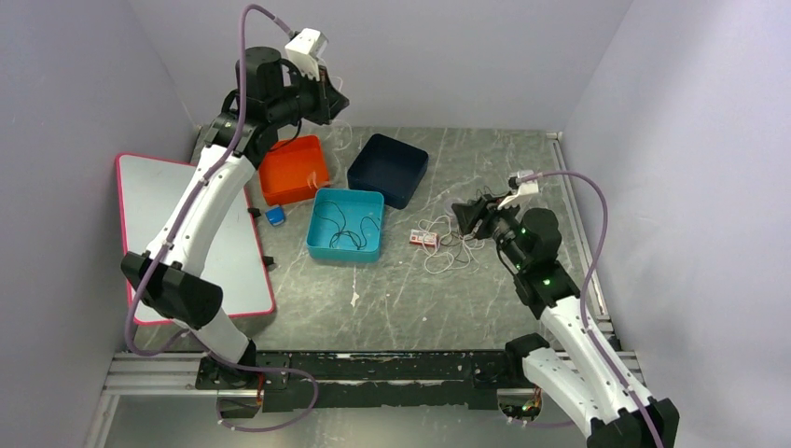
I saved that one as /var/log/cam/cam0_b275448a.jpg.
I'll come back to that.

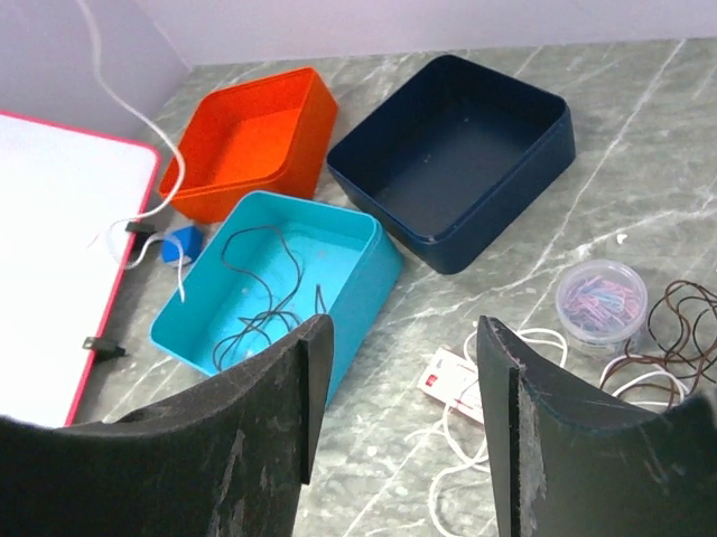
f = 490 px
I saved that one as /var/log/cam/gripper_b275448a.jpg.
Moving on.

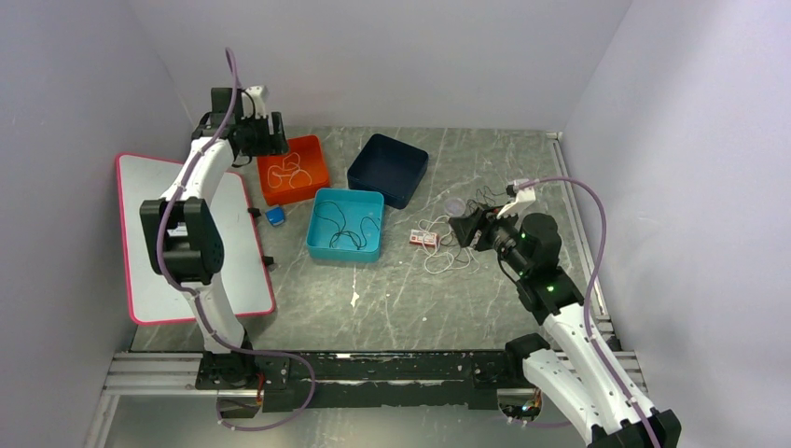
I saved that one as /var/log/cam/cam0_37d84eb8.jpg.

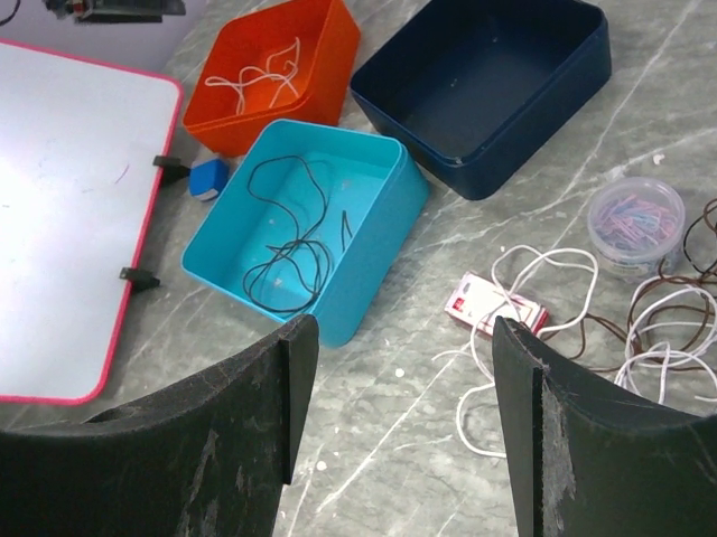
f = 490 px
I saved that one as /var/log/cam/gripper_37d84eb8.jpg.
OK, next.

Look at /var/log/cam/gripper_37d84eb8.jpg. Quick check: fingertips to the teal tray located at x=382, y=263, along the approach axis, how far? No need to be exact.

19cm

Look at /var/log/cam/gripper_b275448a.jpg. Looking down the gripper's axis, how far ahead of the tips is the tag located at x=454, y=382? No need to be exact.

9cm

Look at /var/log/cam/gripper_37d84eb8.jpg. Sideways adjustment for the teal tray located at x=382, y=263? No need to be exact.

left by 3cm

